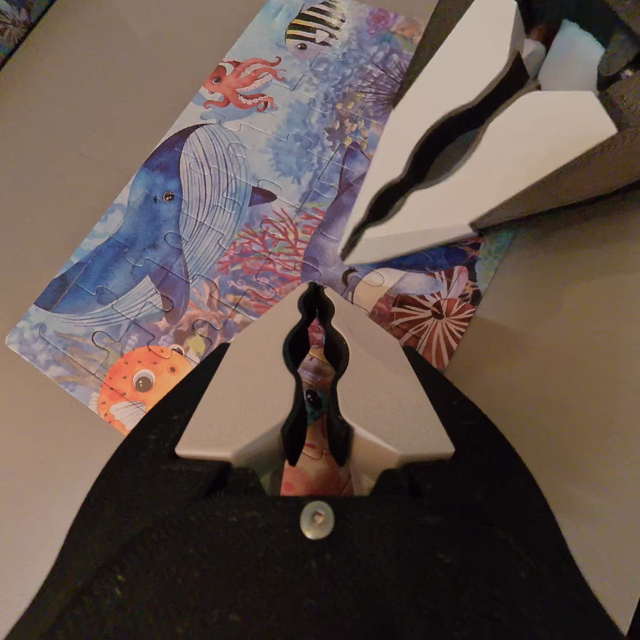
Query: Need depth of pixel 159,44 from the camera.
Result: 21.0 centimetres
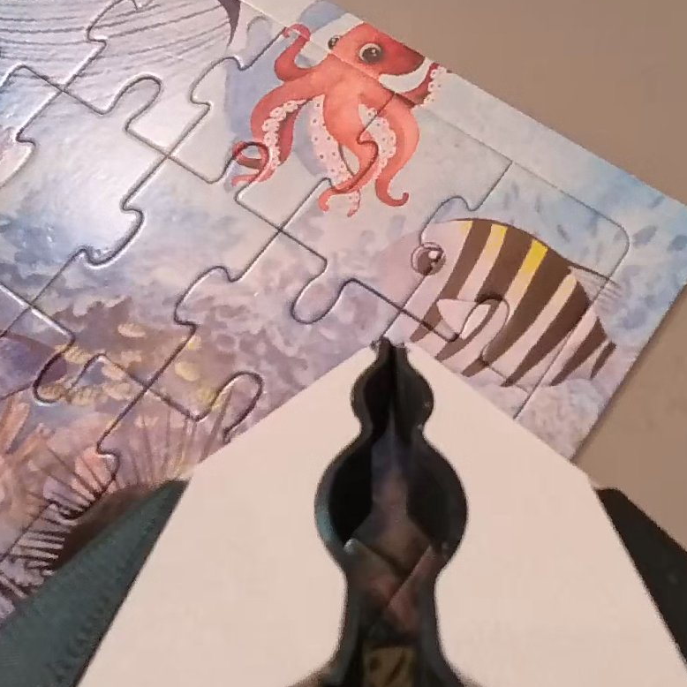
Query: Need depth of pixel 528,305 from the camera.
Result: 16.1 centimetres
